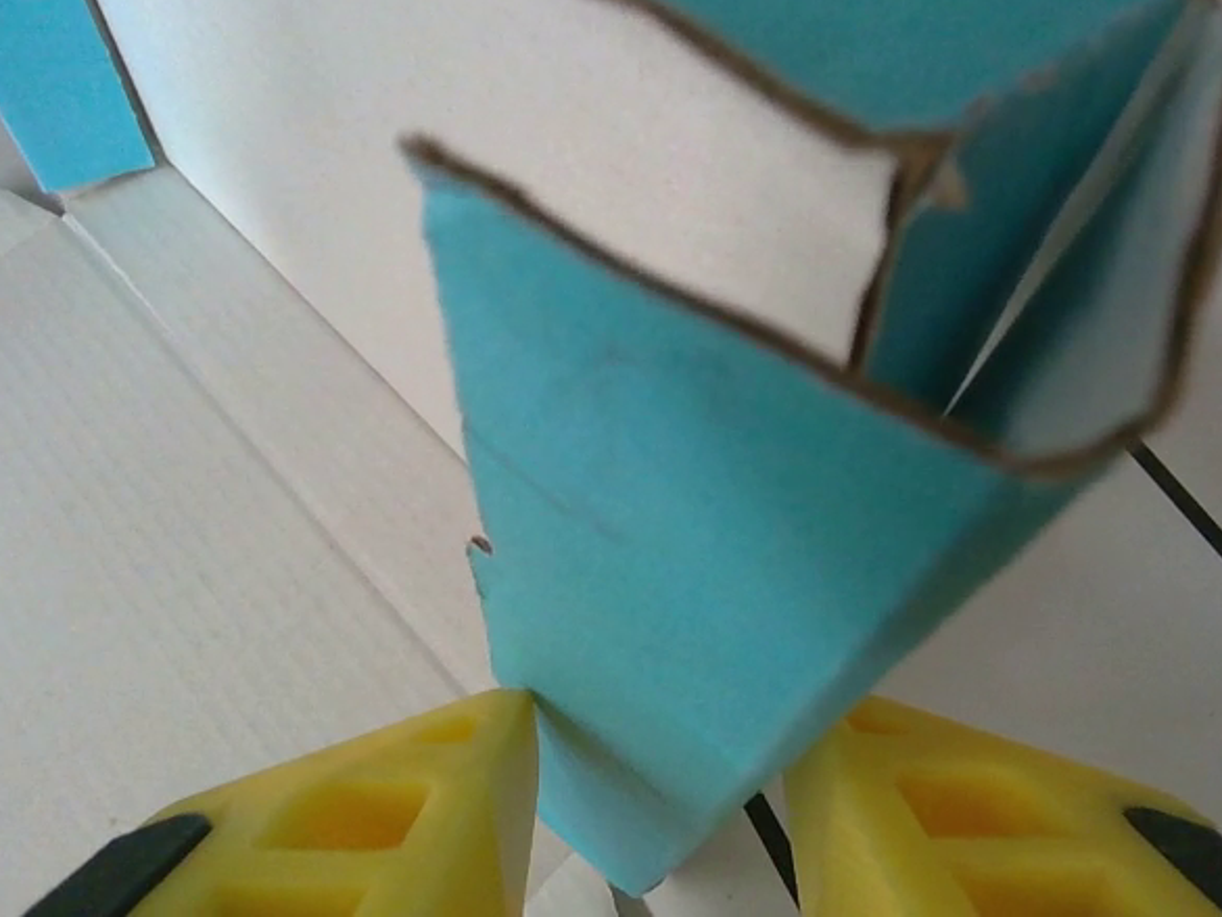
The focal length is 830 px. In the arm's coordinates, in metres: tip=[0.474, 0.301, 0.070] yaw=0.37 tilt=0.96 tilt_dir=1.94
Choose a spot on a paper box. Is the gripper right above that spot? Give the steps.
Paper box: pixel (957, 113)
Where the gripper would land: (656, 729)
Offset right in the picture ≈ 0.012 m
Offset up in the picture ≈ 0.012 m
Picture right, in the arm's axes = (cos(yaw), sin(yaw)) = (cos(0.37), sin(0.37)) = (0.932, 0.362)
Picture up, in the arm's axes = (-sin(yaw), cos(yaw)) = (-0.362, 0.932)
Move = offset right * picture right + offset up * picture up = 0.012 * (0.932, 0.362) + 0.012 * (-0.362, 0.932) = (0.007, 0.016) m
Target = tip + move = (0.474, 0.301) + (0.007, 0.016) = (0.481, 0.317) m
Length of the move = sqrt(0.007^2 + 0.016^2) = 0.017 m
Lined up (within 0.02 m)? 0.017 < 0.02, so yes
